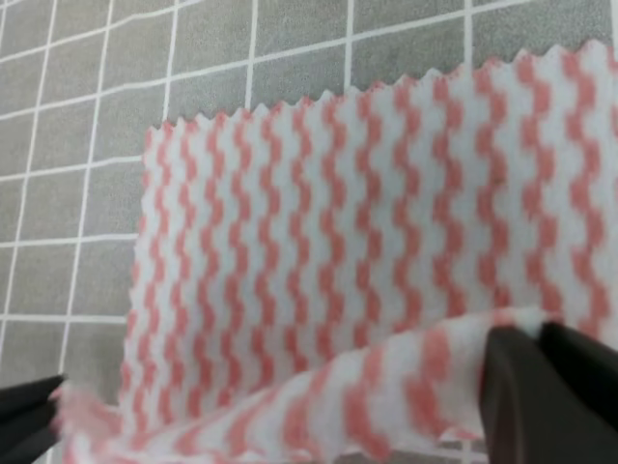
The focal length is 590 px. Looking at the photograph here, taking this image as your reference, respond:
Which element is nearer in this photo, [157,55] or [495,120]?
[495,120]

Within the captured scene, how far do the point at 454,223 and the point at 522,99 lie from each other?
0.156 feet

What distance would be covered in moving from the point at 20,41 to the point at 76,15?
0.159ft

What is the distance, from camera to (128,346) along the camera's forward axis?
0.863ft

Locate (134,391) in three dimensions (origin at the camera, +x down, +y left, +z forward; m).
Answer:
(0.062, 0.071, 0.256)

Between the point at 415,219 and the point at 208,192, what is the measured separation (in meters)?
0.094

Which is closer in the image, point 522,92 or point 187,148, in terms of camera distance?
point 522,92

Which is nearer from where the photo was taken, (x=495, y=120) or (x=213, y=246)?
(x=495, y=120)

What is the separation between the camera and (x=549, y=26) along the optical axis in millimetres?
202

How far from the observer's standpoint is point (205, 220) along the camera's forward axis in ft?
0.829

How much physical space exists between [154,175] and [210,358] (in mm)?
93

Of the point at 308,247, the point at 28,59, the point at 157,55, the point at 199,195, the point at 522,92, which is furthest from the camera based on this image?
the point at 28,59

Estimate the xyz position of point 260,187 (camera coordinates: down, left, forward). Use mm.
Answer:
(-25, 16, 243)

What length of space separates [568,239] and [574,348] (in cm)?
9.5

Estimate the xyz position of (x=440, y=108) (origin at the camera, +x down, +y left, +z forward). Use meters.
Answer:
(-0.050, -0.051, 0.214)

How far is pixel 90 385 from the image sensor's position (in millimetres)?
270

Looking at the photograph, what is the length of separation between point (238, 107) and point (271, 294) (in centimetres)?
8.8

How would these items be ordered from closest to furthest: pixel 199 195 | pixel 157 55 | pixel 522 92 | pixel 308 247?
pixel 522 92
pixel 308 247
pixel 199 195
pixel 157 55

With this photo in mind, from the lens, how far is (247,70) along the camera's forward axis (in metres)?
0.264

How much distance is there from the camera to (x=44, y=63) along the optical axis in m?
0.339

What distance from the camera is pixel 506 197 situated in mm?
196

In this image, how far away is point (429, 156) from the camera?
0.212 metres

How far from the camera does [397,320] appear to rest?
0.672 ft
